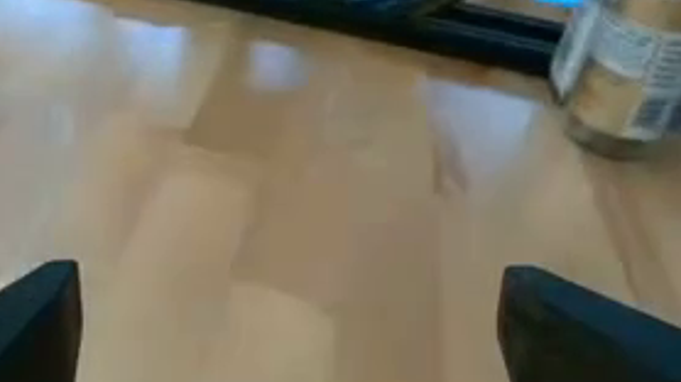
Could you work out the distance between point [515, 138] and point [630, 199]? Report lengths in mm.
approx. 76 mm
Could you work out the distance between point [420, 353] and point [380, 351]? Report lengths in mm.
approx. 17 mm
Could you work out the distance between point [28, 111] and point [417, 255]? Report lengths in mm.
approx. 223 mm
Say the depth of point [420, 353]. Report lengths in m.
approx. 0.34 m
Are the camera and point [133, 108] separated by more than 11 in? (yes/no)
yes
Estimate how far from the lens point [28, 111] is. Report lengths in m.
approx. 0.42 m
